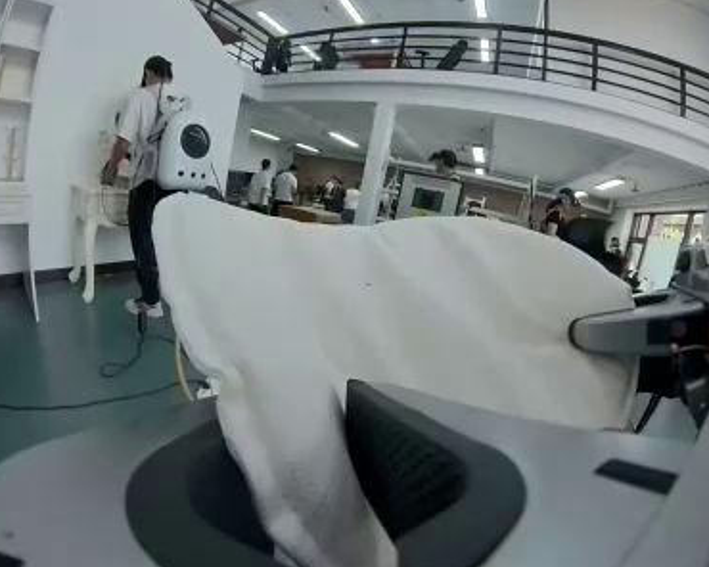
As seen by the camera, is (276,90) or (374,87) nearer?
(374,87)

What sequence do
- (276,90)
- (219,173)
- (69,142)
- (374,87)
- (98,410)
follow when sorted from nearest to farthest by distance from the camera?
1. (98,410)
2. (69,142)
3. (219,173)
4. (374,87)
5. (276,90)

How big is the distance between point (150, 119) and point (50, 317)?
4.563 ft

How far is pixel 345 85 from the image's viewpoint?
11.679ft

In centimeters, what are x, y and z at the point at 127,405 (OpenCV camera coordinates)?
(-94.0, 55.9, 99.8)

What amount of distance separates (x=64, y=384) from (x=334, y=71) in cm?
450.5

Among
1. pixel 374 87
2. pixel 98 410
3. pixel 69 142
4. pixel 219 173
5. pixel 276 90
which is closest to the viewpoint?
pixel 98 410

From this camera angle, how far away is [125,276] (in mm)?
1961

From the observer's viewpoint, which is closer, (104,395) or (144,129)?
(104,395)

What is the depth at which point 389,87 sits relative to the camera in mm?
3354

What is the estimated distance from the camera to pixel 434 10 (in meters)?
4.420

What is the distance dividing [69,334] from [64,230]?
89.6 cm

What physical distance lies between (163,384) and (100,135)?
5.985ft

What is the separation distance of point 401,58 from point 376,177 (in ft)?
6.041

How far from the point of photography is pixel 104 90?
132.5 centimetres

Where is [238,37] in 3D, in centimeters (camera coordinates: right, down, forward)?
(-182.3, -400.9, 346.1)

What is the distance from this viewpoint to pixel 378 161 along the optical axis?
361.3 centimetres

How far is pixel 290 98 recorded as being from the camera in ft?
13.086

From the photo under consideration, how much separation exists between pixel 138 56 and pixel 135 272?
70.93 inches

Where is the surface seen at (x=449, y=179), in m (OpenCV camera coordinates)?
(0.639, -0.672, 1.808)

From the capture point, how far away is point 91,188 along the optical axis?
133.1 cm

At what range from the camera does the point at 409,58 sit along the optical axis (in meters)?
3.436

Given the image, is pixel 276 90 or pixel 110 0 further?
pixel 276 90
